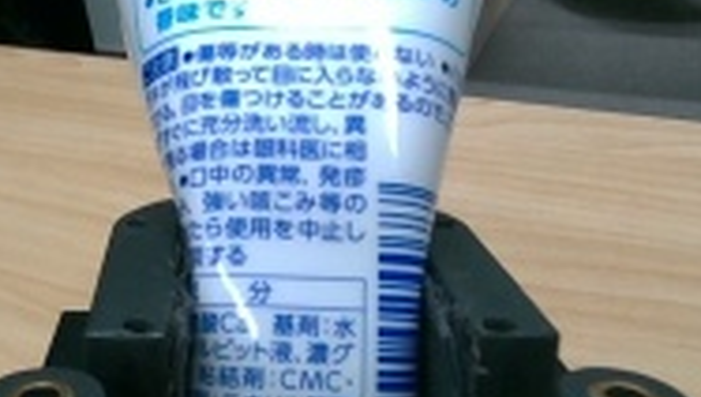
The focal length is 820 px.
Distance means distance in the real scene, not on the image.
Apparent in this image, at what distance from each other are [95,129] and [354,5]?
34.1 cm

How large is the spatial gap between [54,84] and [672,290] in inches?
13.17

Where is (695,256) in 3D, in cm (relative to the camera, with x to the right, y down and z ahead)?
(11.5, 2.0, 29.8)

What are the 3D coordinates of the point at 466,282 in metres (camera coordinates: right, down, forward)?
(0.012, 0.009, 0.088)

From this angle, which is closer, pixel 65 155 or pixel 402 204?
pixel 402 204

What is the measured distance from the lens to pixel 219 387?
0.274ft

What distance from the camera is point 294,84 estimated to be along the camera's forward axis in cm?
8.8

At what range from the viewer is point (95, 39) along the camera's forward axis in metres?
1.509

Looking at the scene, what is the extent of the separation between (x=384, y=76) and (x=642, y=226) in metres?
0.245

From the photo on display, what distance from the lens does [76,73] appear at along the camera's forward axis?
1.511 feet

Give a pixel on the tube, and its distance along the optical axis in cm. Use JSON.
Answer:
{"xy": [301, 50], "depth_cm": 8.8}

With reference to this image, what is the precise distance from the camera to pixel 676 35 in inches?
64.38

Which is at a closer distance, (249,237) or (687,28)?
(249,237)

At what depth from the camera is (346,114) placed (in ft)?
0.289

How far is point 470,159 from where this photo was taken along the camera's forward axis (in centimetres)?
35.5

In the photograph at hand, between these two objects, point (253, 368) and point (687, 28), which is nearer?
point (253, 368)

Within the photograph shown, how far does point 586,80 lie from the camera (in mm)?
1536
